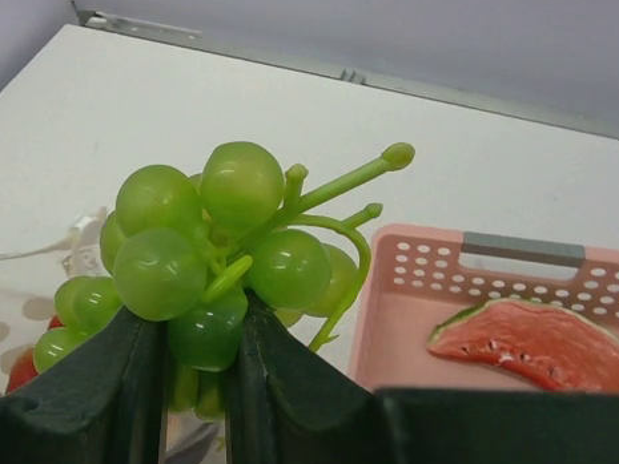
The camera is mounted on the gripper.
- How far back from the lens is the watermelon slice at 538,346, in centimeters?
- 44.9cm
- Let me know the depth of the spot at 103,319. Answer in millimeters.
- 129mm
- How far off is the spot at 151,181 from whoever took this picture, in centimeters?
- 11.8cm
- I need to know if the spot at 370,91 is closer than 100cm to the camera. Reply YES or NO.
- YES
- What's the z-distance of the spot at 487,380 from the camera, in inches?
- 18.3in
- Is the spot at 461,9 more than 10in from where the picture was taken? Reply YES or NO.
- YES
